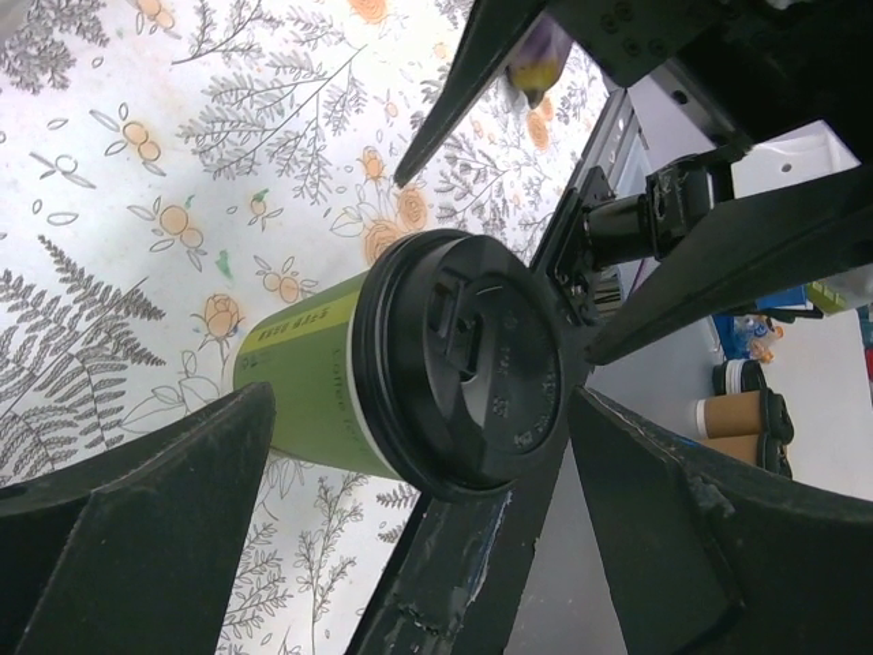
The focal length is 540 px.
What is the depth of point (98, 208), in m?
0.201
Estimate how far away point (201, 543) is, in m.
0.102
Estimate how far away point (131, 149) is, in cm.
21.3
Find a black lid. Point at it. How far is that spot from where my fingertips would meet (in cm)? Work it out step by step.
Where the fingertips would meet: pixel (420, 397), depth: about 14.9 cm
Black lid: pixel (459, 375), depth: about 15.6 cm
Forward = object depth - fingertip depth = 15.6 - 14.9 = 0.7 cm
Right of the fingertips: about 1.1 cm
Down from the fingertips: about -0.5 cm
Total distance = sqrt(forward^2 + right^2 + down^2) = sqrt(0.7^2 + 1.1^2 + (-0.5)^2) = 1.4 cm
